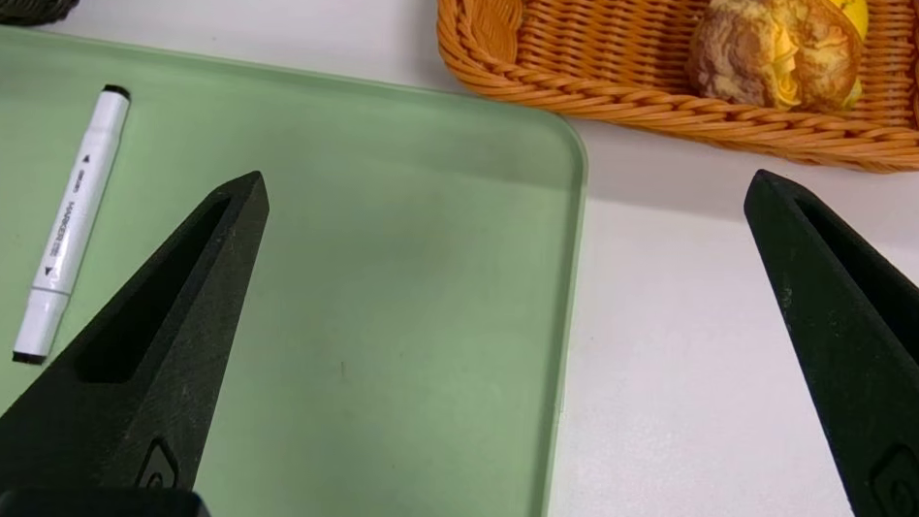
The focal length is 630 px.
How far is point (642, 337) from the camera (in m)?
0.33
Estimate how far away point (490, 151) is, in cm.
35.4
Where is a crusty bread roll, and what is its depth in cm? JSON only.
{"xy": [775, 43], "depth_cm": 28.4}
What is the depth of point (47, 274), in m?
0.32
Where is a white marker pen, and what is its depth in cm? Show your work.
Pixel: (93, 162)
Endpoints: (27, 362), (119, 86)
Span in the image = √((119 − 27)² + (362 − 86)²) = 291 px
Physical span ≈ 15.2 cm
Distance from the camera = focal length × physical span / span in the image = 630 × 15.2 / 291 = 32.9 cm
